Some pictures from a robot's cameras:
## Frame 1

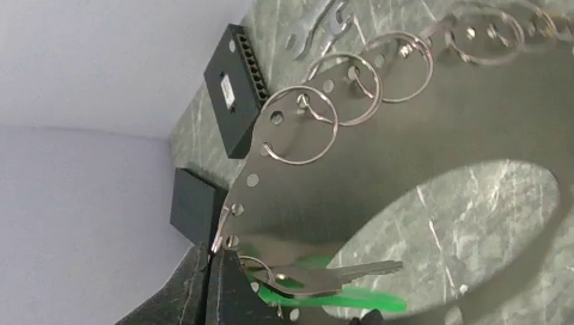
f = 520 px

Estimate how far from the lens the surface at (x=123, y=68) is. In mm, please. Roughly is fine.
It's 785 mm away.
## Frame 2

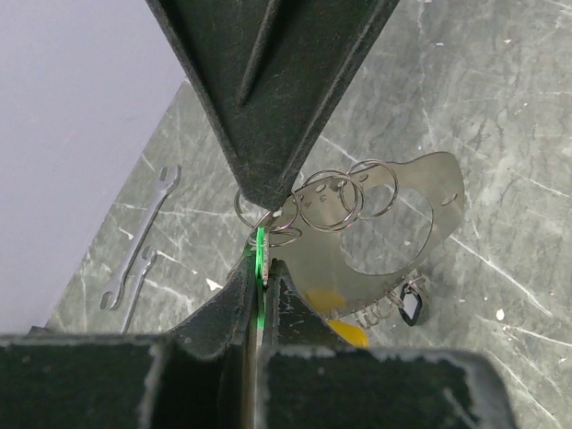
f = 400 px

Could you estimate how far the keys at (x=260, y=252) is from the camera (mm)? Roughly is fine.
Approximately 133 mm.
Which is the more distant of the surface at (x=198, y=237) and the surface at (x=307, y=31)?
The surface at (x=198, y=237), it's more distant.
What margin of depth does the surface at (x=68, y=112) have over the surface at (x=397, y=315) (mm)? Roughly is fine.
It's 233 mm deeper.
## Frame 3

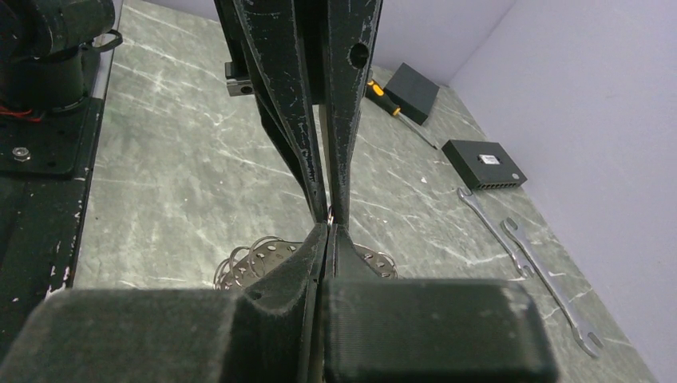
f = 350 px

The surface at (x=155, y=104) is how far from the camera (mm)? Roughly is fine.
About 410 mm.
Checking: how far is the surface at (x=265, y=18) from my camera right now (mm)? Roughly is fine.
121 mm from the camera.
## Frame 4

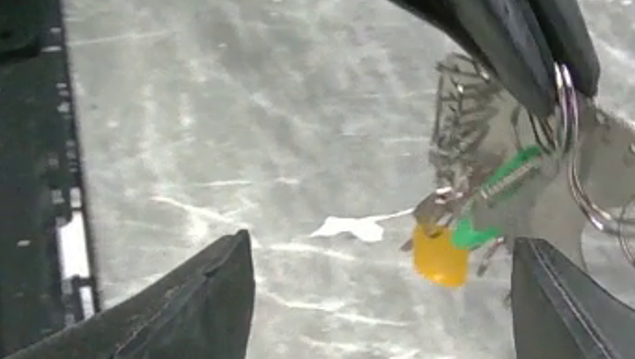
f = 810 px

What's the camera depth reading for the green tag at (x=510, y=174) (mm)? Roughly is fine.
I'd say 175 mm.
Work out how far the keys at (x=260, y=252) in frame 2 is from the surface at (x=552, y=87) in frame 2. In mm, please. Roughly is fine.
That's roughly 345 mm.
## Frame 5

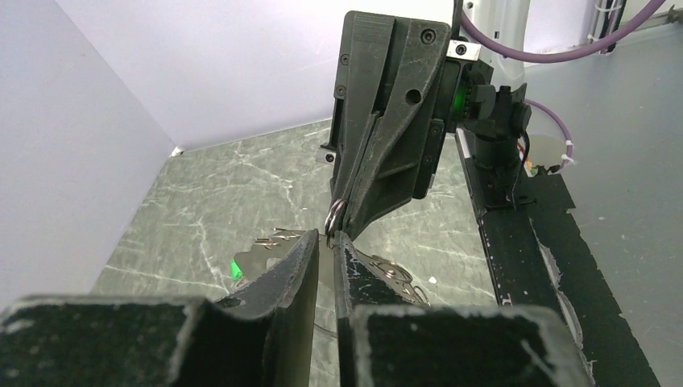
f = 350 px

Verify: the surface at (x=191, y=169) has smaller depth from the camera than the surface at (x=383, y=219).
no
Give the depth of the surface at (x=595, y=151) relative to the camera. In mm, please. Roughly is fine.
Maybe 512 mm.
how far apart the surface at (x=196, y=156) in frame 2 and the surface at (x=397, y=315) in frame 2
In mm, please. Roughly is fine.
I'd say 370 mm.
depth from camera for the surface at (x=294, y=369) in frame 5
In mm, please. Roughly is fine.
Its depth is about 75 mm.
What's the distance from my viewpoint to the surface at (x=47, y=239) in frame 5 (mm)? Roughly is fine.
That's 601 mm.
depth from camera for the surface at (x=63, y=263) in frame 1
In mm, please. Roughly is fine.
It's 780 mm away.
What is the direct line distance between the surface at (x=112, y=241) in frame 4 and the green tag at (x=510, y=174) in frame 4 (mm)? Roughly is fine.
It's about 266 mm.
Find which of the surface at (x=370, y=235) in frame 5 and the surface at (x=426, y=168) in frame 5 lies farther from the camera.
The more distant is the surface at (x=370, y=235) in frame 5.
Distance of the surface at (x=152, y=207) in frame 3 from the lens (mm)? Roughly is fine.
It's about 328 mm away.
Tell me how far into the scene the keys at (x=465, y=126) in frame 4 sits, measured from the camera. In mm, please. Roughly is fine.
Somewhere near 185 mm.
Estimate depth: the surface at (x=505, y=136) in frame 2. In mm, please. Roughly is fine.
352 mm, roughly.
